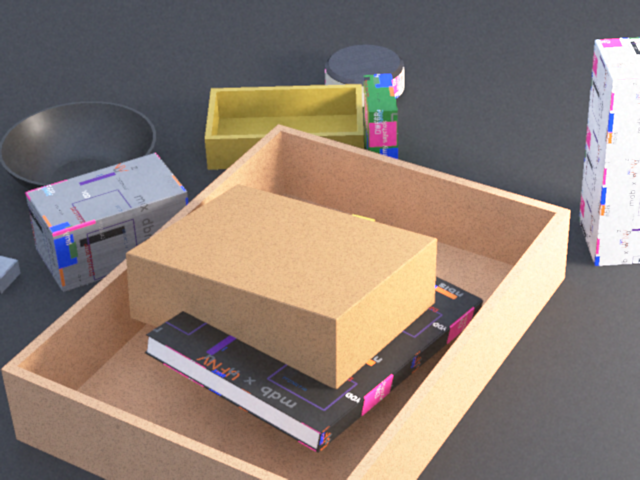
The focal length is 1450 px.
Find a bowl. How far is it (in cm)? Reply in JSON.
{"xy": [74, 142], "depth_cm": 148.8}
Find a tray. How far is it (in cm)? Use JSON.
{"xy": [283, 106], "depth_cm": 152.6}
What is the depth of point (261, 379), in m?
1.089
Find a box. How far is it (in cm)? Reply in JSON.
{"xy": [102, 217], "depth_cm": 128.7}
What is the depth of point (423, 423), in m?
1.087
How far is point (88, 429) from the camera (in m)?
1.095
